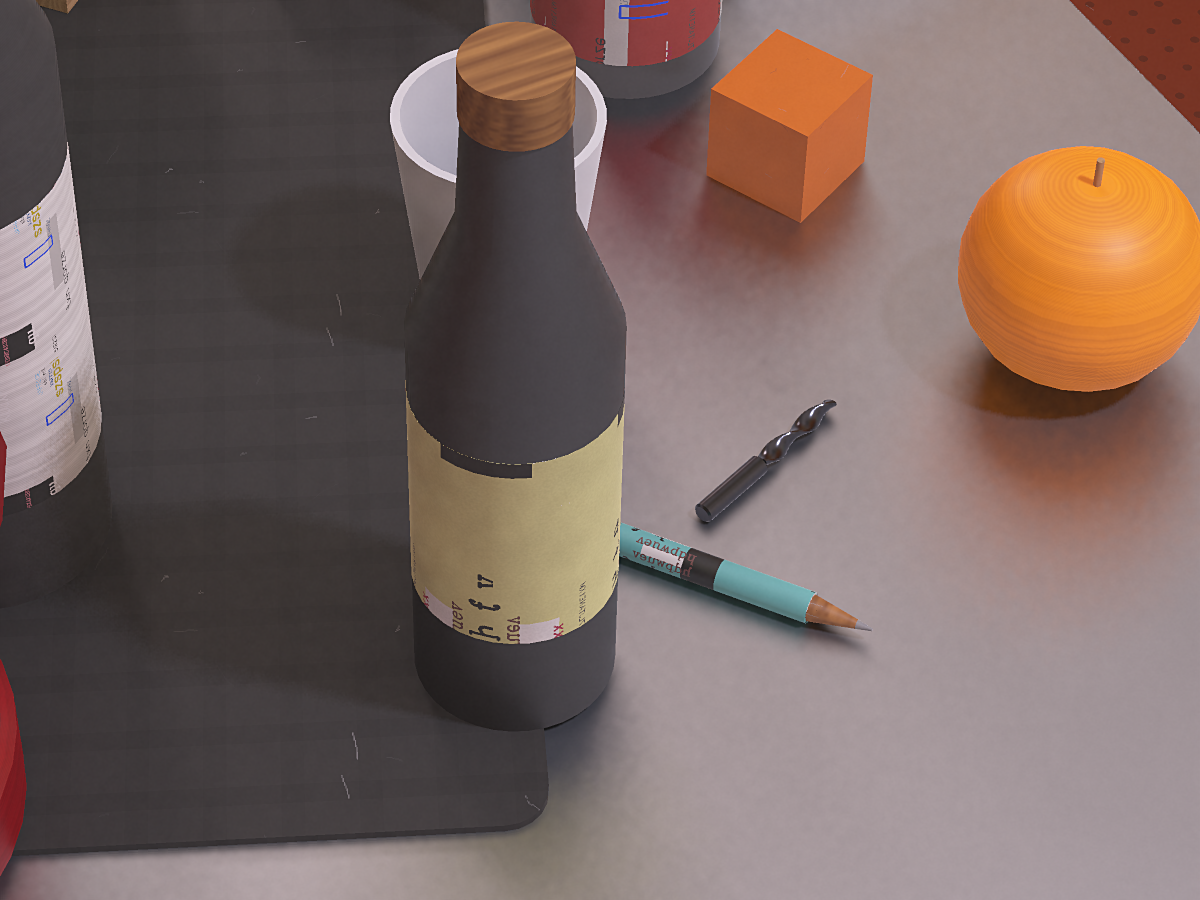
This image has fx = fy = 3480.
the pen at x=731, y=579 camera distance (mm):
1050
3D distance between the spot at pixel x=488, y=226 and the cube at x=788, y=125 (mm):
275
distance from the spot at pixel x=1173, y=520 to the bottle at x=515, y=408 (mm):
262
